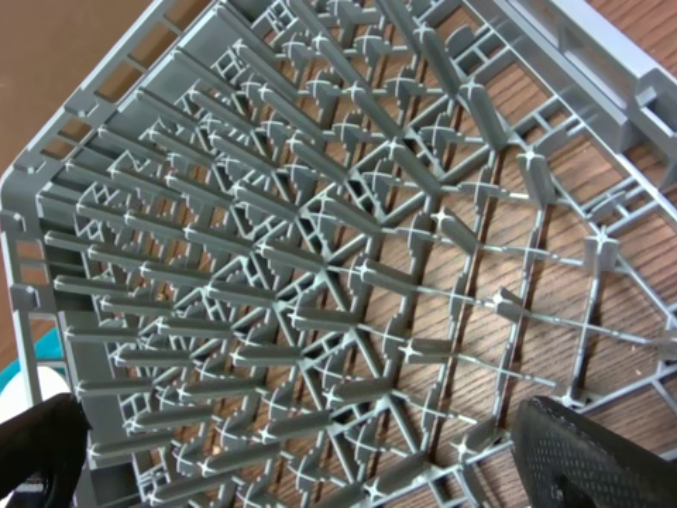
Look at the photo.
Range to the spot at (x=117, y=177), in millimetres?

458mm

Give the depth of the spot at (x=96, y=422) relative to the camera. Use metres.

0.400m

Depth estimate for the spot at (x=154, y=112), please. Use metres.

0.462m

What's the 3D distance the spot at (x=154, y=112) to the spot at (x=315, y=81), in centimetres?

18.6cm

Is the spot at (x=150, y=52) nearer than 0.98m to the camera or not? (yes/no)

Yes

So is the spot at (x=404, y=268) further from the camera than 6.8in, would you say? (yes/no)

Yes

